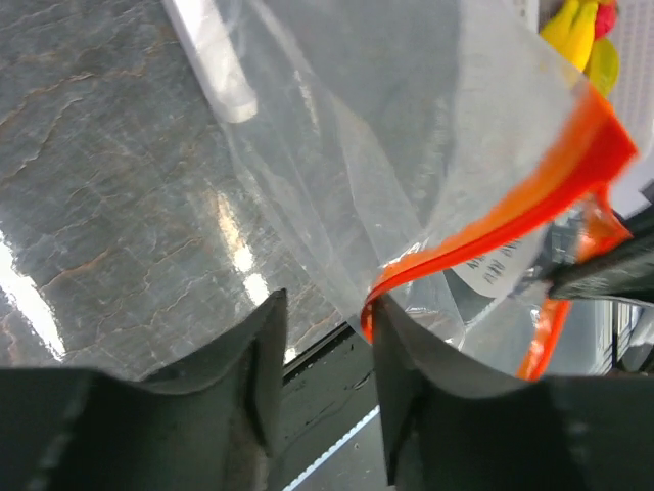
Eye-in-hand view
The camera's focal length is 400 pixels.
1. For this image, is the camera closer to the spot at <94, 73> or not, when compared with the spot at <394, 149>?
Options: No | Yes
Yes
2. Pick the farther one: the spot at <41, 235> or the spot at <379, 42>.
Options: the spot at <41, 235> | the spot at <379, 42>
the spot at <379, 42>
3. is the spot at <96, 310> nearer to camera compared to the spot at <318, 318>
Options: Yes | No
Yes
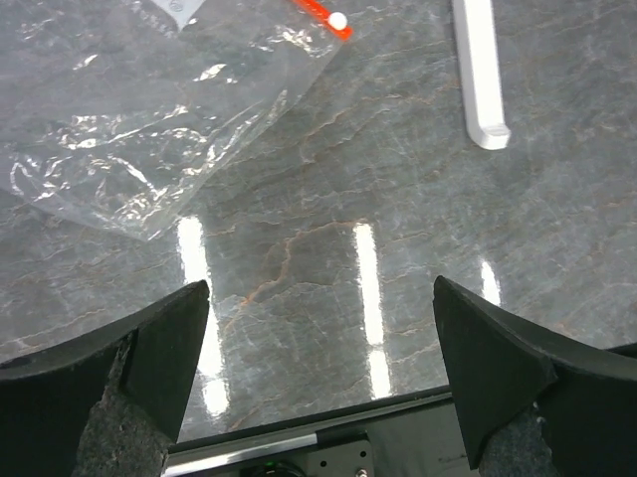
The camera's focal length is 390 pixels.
4. For this image, is the camera closer to the spot at <70, 346> or not, when compared with the spot at <406, 218>?
Options: Yes | No
Yes
5. Pick the farther one: the spot at <108, 419> or the spot at <423, 388>.
Options: the spot at <108, 419> | the spot at <423, 388>
the spot at <423, 388>
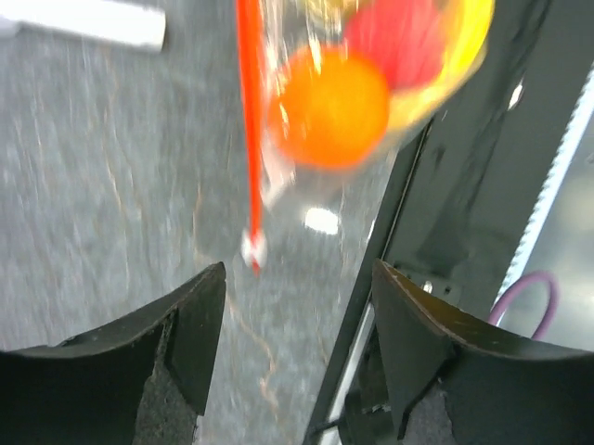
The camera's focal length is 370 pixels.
6. For this image, is the camera closer to the spot at <5, 197> or not, when compared with the spot at <450, 331>?
Options: Yes | No
No
7. Pick the farther one: the spot at <305, 241> or the spot at <135, 398>.
Options: the spot at <305, 241> | the spot at <135, 398>
the spot at <305, 241>
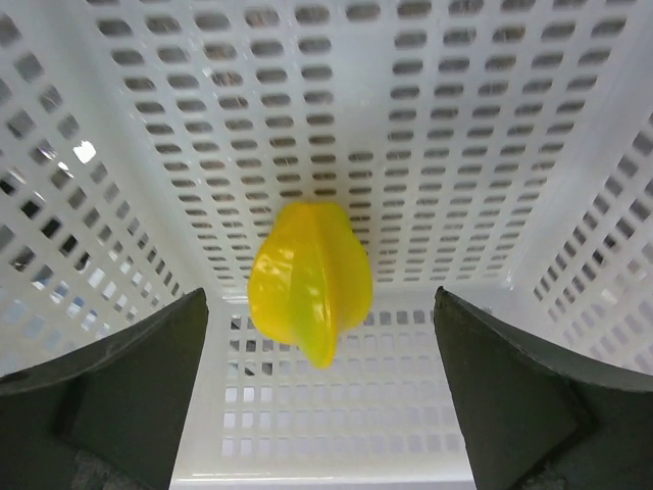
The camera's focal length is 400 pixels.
8. For this image, is the camera closer to the spot at <529, 68> or not, when compared with the spot at <618, 259>?
Options: No | Yes
Yes
9. Pick the farther one: the spot at <421, 175> or the spot at <408, 228>.
Options: the spot at <421, 175> | the spot at <408, 228>
the spot at <408, 228>
